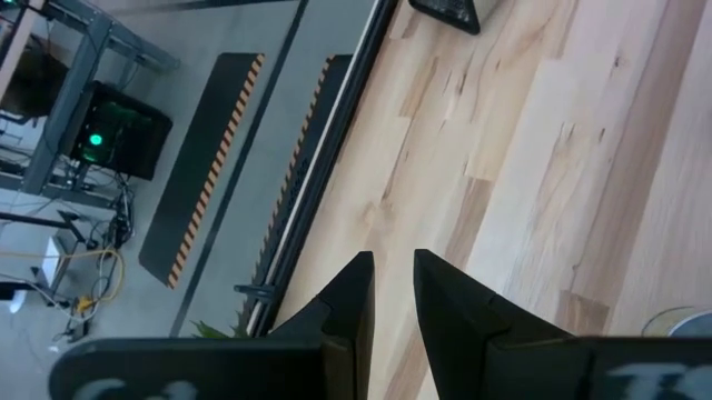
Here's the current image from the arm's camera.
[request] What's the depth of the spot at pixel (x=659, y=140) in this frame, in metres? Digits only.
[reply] 0.327
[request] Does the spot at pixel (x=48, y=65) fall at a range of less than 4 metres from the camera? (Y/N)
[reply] Y.
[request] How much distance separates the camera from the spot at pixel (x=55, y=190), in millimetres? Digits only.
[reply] 2538
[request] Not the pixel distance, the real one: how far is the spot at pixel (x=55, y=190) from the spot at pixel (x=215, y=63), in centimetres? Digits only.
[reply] 146.3
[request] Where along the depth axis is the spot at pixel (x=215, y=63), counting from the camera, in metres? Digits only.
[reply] 2.478
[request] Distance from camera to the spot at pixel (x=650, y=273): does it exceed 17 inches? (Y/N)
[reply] N.
